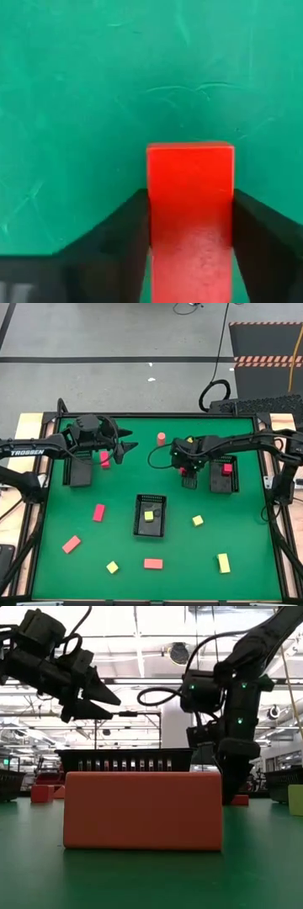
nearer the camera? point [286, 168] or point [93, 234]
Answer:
The nearer one is point [93, 234].
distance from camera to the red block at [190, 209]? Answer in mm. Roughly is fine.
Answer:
About 92mm.
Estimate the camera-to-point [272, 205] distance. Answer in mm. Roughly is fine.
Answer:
Point [272, 205] sits about 106mm away.
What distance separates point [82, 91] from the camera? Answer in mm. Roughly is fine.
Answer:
The depth is 98mm.
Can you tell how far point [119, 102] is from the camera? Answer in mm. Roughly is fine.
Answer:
The camera is 99mm from point [119, 102].
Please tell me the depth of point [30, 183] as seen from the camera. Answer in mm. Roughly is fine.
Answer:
Depth: 103mm.
